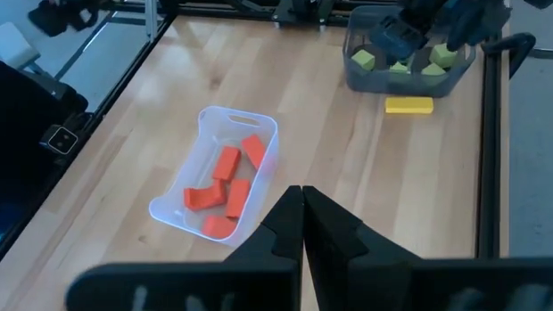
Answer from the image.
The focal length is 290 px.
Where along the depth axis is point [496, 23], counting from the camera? 31.3cm.
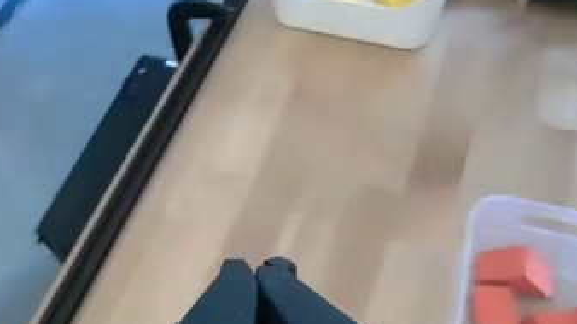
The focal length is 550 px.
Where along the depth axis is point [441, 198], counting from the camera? 55.6cm.
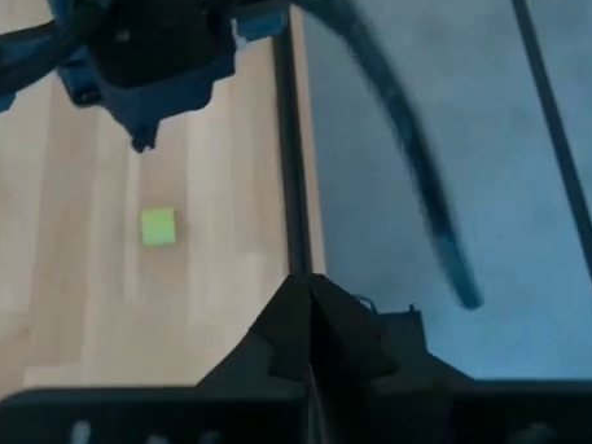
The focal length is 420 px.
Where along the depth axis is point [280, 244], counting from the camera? 42.9cm.
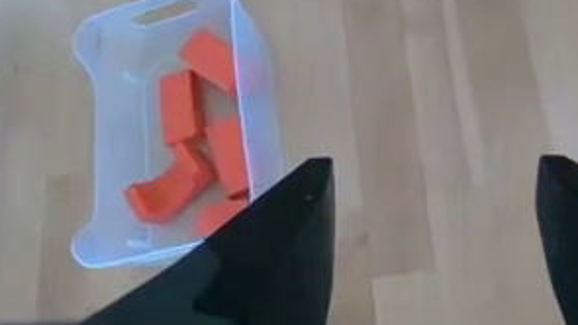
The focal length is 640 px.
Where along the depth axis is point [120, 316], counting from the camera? 6.2cm.
